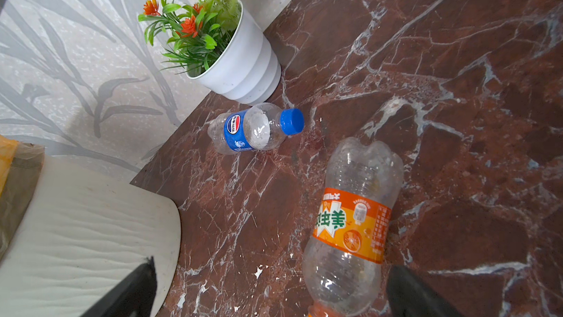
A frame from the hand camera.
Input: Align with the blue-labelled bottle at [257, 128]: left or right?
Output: Left, I think.
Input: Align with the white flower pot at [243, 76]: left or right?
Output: Left, I think.
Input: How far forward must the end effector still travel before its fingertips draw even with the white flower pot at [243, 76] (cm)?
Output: Around 28.2 cm forward.
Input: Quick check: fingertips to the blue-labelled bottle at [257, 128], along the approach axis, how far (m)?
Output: Close to 0.222 m.
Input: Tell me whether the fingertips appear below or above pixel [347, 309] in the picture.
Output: In the picture, the fingertips are above pixel [347, 309].
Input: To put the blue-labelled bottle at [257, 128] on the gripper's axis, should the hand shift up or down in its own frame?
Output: It's down.
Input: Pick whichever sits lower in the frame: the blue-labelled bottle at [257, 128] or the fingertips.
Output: The fingertips are lower in the frame.
